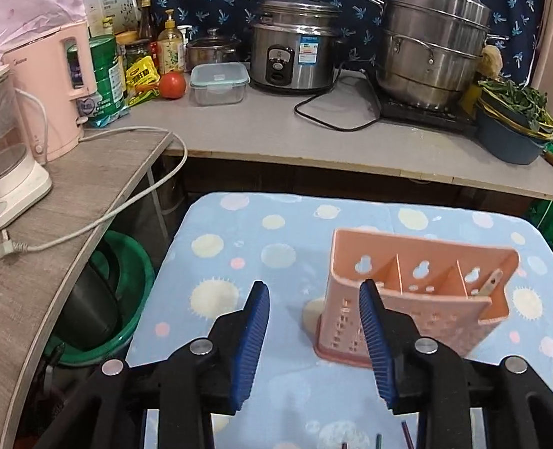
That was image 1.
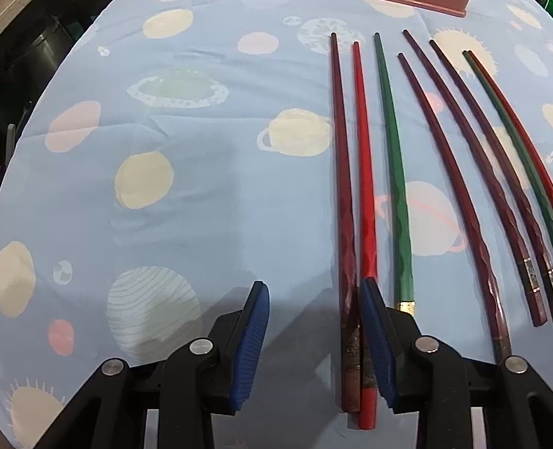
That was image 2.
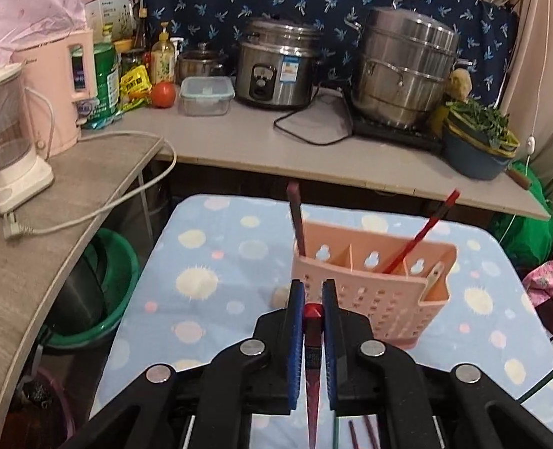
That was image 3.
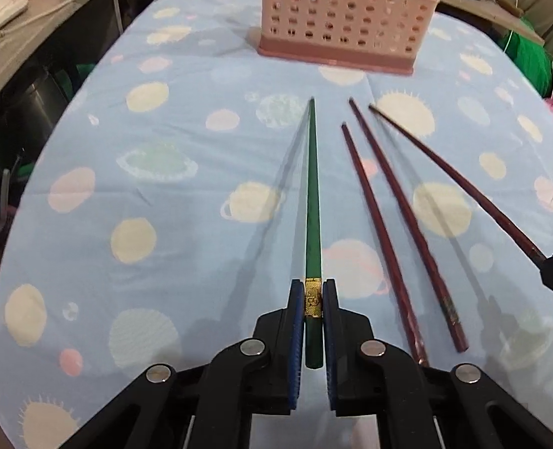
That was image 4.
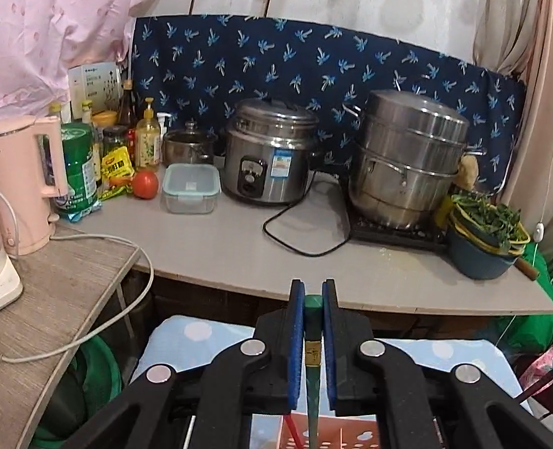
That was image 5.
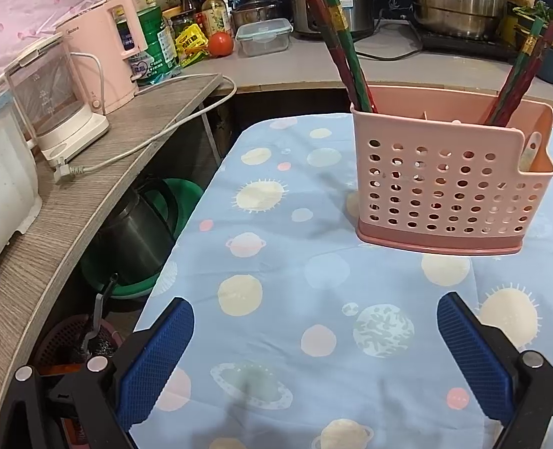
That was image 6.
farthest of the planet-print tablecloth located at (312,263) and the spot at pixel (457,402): planet-print tablecloth located at (312,263)
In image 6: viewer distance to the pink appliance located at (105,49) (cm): 49.3
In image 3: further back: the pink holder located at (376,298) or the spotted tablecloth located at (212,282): spotted tablecloth
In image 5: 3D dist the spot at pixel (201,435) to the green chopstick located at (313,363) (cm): 7.4
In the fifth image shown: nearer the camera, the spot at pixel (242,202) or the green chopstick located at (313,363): green chopstick located at (313,363)
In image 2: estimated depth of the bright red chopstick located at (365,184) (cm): 14.9
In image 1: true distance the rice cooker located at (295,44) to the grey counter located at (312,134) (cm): 26.1
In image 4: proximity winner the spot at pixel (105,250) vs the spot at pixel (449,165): spot at pixel (105,250)
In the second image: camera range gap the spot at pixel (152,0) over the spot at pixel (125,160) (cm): 7.1
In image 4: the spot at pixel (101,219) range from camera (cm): 20.2
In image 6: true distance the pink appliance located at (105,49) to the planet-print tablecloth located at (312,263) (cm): 59.6
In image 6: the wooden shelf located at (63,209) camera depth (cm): 34.7
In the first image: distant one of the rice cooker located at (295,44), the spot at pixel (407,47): rice cooker located at (295,44)
